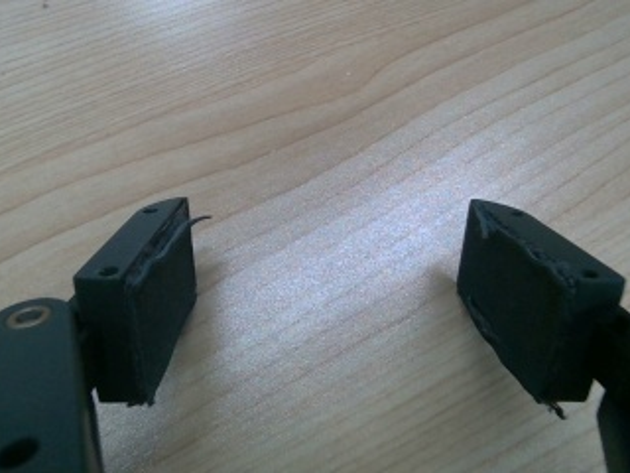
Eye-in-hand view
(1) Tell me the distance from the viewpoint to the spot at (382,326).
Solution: 0.102 metres
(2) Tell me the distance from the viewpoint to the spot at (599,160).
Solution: 0.127 metres
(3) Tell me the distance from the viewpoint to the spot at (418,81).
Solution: 0.138 metres
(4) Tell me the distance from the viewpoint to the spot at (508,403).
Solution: 0.096 metres
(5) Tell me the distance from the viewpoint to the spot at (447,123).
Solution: 0.131 metres
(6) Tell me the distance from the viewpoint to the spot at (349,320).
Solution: 0.102 metres
